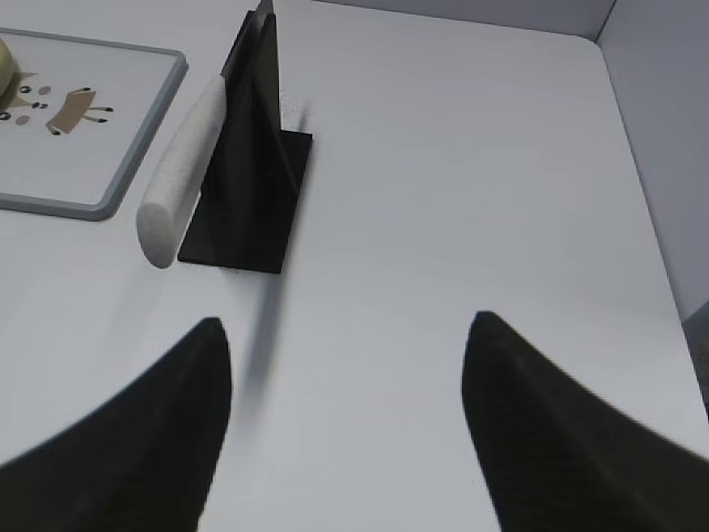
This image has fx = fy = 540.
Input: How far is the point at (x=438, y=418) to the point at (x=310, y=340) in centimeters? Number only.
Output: 10.0
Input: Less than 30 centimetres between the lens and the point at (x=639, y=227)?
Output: no
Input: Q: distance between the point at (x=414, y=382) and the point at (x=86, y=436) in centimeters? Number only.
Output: 31.1
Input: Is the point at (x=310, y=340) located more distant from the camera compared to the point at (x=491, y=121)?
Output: no
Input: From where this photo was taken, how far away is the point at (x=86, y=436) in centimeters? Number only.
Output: 7.5
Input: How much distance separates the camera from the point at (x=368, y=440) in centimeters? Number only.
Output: 34.4
